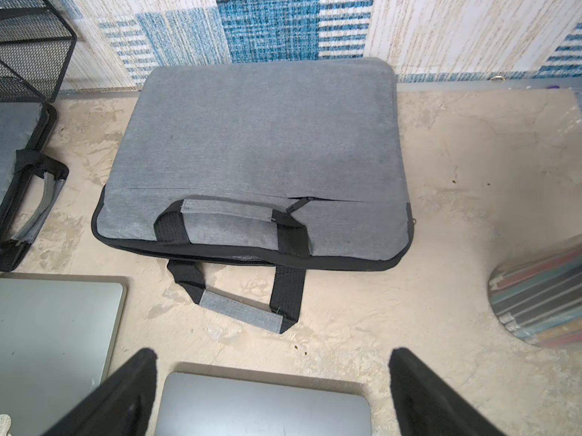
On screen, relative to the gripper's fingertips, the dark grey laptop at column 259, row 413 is lower.
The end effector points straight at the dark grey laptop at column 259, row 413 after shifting 1 centimetre left and 19 centimetres down.
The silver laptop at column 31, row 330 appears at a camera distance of 32 centimetres.
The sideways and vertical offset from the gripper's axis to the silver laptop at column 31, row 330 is 31 centimetres left and 17 centimetres down.
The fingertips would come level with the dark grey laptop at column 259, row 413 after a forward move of 9 centimetres.
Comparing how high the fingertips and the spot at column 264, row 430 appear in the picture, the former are higher.
